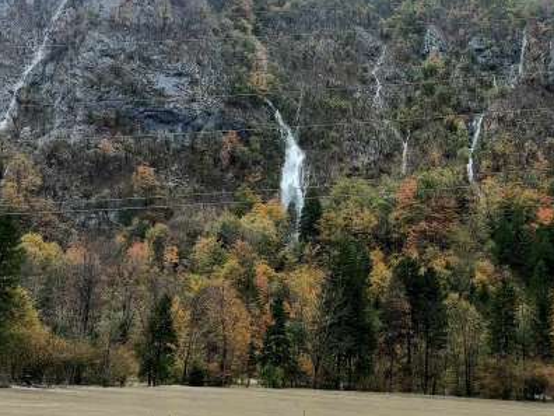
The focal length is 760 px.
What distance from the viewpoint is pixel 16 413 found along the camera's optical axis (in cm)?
3179

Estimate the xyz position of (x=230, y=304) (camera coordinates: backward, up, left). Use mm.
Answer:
(-70296, -8726, 4090)

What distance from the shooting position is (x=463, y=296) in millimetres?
76596

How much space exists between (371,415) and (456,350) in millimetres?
24642

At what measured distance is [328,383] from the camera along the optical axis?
6462 centimetres

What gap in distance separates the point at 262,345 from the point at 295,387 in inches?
205

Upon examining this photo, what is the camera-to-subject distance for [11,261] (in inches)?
2244

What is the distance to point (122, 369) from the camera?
61.7m

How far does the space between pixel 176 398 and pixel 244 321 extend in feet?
76.2

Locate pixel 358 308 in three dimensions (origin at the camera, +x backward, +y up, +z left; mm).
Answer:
(-64953, -8597, -7051)

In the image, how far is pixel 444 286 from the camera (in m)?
74.6

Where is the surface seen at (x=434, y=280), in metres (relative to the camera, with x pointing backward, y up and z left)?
(-65.49, -6.36, -13.73)

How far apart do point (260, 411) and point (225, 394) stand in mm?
16084

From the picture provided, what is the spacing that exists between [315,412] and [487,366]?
23763 millimetres

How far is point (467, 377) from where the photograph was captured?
58.3 metres

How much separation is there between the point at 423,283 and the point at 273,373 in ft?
48.1

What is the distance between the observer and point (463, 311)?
62.8 m

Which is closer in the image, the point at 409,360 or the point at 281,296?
the point at 409,360

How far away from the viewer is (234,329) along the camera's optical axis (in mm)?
68316

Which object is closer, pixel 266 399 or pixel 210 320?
pixel 266 399

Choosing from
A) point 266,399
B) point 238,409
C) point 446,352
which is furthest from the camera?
point 446,352

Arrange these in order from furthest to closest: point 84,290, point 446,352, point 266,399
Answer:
point 84,290 → point 446,352 → point 266,399

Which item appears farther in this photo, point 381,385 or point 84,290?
point 84,290
